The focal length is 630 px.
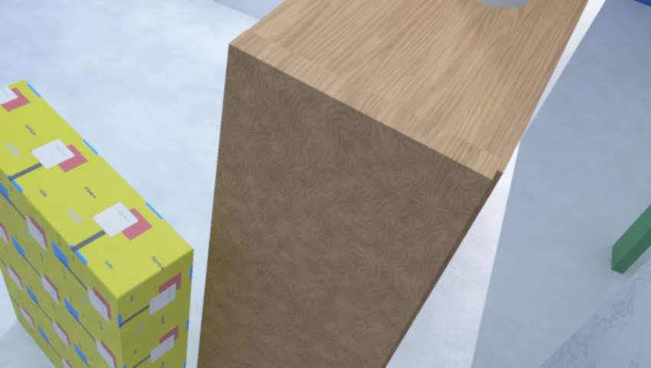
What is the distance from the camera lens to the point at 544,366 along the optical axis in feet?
4.97

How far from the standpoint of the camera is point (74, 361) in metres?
0.56

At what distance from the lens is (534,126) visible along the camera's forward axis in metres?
2.49

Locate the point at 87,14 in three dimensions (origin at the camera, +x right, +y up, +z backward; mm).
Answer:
(-387, 276, -1029)

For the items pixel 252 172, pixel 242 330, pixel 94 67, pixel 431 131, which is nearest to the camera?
pixel 431 131

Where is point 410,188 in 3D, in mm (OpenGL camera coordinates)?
(45, -2, -338)

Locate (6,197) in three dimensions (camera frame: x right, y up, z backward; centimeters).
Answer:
(-22.6, -1.0, -44.9)

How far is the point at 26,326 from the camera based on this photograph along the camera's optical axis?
65.4 cm

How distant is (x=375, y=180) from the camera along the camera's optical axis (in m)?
0.35

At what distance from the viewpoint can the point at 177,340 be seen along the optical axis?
491mm

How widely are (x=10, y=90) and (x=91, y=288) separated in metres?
0.17

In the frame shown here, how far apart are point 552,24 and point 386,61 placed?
13.6 centimetres

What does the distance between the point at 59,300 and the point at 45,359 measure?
206 mm

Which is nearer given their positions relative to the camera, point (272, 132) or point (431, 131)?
point (431, 131)

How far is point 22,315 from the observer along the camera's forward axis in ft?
2.10

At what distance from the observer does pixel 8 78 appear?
0.90 m

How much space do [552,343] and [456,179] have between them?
1.70 meters

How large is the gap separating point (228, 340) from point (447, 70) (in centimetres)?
32.2

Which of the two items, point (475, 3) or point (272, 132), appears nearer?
point (272, 132)

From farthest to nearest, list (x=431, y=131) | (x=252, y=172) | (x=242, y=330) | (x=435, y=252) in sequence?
1. (x=242, y=330)
2. (x=252, y=172)
3. (x=435, y=252)
4. (x=431, y=131)

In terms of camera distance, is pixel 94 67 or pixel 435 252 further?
pixel 94 67

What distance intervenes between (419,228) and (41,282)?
0.32 metres

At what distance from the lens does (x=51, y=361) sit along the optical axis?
0.65 m
